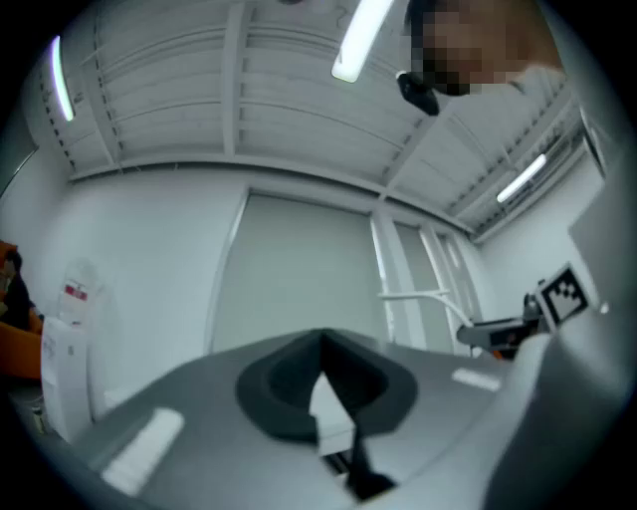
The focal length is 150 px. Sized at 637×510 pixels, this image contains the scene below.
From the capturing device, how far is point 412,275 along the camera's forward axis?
1.71m

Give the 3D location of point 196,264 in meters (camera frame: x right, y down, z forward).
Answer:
(-0.855, 0.066, 0.872)

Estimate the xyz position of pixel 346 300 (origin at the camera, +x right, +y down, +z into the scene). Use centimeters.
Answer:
(24.1, 40.2, 128.3)

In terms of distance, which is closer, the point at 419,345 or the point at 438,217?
the point at 419,345

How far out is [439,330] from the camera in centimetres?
147.7

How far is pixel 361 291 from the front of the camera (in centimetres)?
137.1

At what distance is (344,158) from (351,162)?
0.11 m

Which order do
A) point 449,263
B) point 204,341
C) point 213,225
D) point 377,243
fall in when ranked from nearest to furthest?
point 204,341 → point 213,225 → point 377,243 → point 449,263

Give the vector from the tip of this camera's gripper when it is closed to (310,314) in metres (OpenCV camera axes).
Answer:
(-0.083, 0.413, 1.020)

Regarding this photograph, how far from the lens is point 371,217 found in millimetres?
1906

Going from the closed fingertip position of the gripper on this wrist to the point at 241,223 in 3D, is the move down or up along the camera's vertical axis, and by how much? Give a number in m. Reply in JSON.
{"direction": "up", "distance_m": 0.351}

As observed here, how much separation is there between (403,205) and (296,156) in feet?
5.59

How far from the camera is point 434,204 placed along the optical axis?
2.24 metres

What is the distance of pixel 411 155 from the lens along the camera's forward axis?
1.35m

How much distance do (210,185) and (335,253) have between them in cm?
143.3

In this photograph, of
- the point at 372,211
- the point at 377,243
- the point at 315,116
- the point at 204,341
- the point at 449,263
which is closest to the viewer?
the point at 204,341

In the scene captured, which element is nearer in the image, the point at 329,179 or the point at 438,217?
the point at 329,179

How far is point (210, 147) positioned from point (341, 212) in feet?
5.56

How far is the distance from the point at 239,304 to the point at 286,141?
5.376ft

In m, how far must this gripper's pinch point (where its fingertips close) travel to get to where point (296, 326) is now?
1.08

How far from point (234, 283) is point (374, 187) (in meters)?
1.86

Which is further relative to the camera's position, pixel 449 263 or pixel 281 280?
pixel 449 263

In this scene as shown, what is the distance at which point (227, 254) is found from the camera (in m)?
1.12

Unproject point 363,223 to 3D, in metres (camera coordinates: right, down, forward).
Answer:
(0.561, -0.399, 1.842)

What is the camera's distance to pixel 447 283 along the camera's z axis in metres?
1.70

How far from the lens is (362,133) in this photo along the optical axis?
132.6 cm

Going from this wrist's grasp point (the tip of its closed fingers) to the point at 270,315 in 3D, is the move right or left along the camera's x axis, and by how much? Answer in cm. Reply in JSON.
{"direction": "left", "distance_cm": 37.3}
